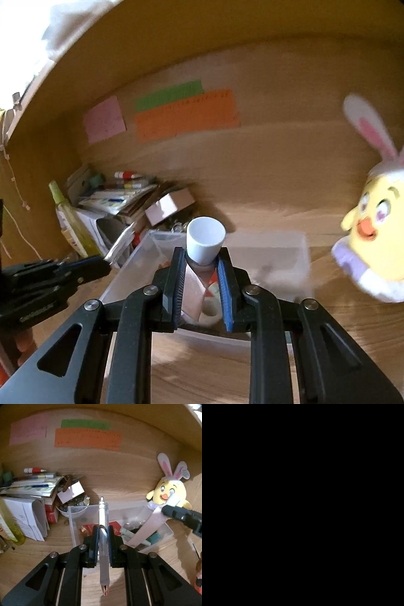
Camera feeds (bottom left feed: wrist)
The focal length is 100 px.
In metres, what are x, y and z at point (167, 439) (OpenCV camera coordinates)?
(0.279, -0.277, 0.253)

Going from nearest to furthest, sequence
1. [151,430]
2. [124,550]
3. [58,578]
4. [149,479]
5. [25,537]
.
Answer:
[58,578], [124,550], [25,537], [151,430], [149,479]

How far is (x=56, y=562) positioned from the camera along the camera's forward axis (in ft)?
0.191

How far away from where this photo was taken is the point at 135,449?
0.915 feet

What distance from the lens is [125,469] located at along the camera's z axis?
325 mm

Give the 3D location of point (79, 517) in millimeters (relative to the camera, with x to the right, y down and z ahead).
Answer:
(-62, 36, 267)

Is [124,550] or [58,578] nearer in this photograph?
[58,578]

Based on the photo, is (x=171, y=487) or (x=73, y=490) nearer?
(x=73, y=490)

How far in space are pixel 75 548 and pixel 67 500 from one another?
20.1 centimetres

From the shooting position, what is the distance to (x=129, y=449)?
0.278m

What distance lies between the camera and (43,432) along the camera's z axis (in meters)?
0.182

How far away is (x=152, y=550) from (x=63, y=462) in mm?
390

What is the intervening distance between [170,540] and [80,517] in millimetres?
331

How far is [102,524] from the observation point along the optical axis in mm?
130

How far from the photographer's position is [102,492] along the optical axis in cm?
36.6

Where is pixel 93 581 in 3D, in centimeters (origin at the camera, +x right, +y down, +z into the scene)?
(-1.9, 17.2, 16.5)

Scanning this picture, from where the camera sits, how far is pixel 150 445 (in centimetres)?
27.3

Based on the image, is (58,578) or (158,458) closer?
(58,578)

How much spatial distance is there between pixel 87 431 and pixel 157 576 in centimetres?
32.6

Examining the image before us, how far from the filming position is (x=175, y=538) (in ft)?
0.909

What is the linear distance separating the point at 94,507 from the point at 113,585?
210 millimetres

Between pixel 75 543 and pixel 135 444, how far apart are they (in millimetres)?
341

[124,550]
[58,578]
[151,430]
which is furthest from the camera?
[151,430]
